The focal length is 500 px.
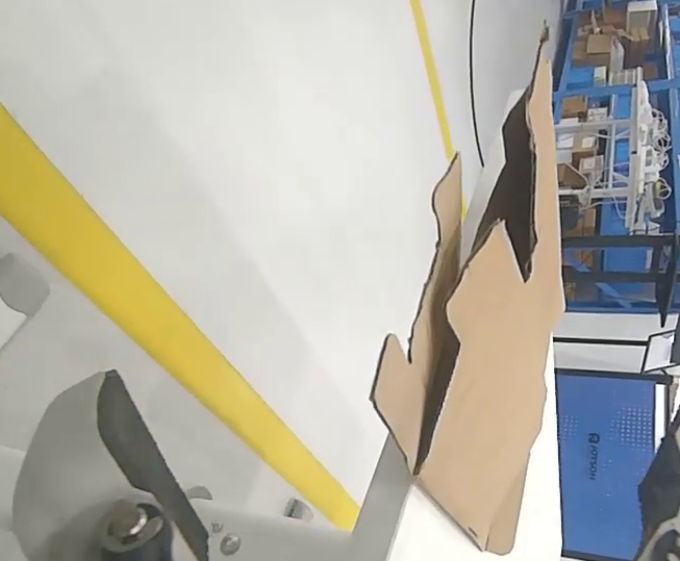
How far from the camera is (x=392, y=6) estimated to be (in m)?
1.66

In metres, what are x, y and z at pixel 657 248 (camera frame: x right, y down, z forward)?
(1.608, -0.190, 2.399)

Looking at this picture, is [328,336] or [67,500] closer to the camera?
[67,500]

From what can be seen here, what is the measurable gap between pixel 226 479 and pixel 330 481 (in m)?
0.40

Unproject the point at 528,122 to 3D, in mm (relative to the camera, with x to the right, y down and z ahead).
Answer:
(62, -52, 169)

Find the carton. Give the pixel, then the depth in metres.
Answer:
(498,368), 0.171 metres

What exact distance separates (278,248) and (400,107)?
0.82 metres

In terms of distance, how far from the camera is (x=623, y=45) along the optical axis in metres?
4.78

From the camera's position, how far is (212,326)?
94.0cm

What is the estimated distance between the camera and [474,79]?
242.6 cm

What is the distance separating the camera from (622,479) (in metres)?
3.16

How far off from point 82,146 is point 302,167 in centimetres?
52.7

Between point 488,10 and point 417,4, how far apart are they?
106.3 centimetres

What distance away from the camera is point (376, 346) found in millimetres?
1517

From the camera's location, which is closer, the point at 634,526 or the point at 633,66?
the point at 634,526

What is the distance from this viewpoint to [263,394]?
3.436 feet

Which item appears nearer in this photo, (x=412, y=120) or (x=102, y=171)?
(x=102, y=171)

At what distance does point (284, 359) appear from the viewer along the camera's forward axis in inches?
44.13
